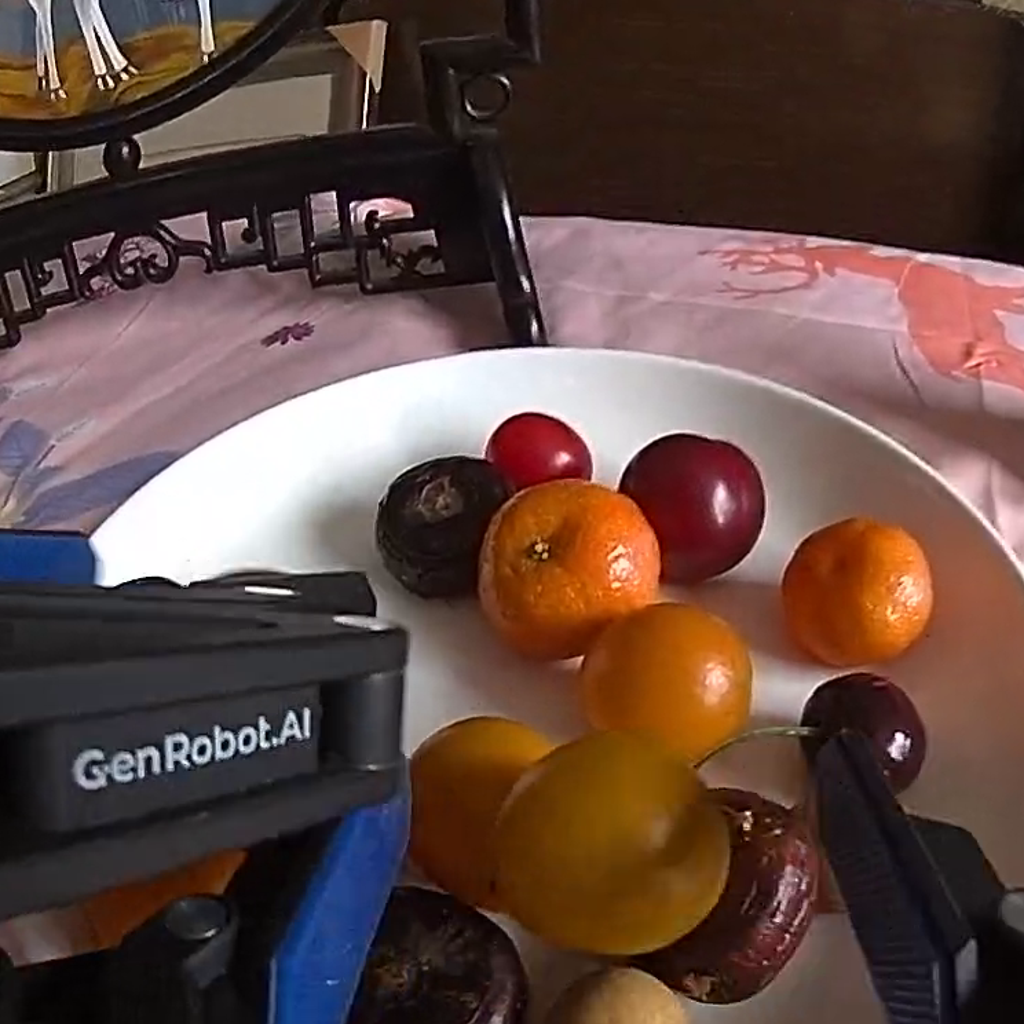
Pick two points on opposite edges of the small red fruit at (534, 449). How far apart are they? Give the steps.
Actual size ≈ 2.9 cm
Endpoints: (486, 457), (583, 441)
Size in the image = √((583 − 486)² + (457 − 441)²) = 98 px
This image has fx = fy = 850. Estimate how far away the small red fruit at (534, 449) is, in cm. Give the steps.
Distance = focal length × actual size ÷ size in the image = 850 × 2.9 ÷ 98 = 25.2 cm
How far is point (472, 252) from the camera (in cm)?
38.9
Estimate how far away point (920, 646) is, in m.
0.206
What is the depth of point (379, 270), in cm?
39.1
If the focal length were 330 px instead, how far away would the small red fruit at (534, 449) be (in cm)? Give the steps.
Distance = focal length × actual size ÷ size in the image = 330 × 2.9 ÷ 98 = 9.8 cm
